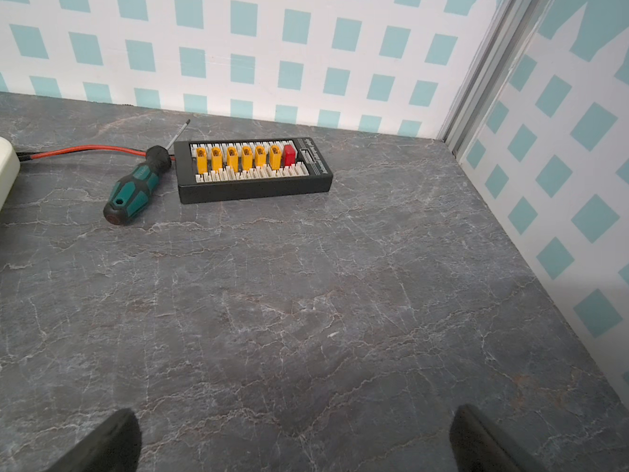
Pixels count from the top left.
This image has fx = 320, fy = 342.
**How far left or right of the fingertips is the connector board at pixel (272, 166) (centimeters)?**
About 2.1 cm to the left, I think.

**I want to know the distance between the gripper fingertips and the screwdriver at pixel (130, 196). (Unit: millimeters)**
The gap is 217 mm.

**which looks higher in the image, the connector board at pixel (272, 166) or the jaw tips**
The connector board at pixel (272, 166) is higher in the image.

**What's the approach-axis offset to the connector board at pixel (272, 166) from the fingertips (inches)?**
10.1 in along the approach axis.

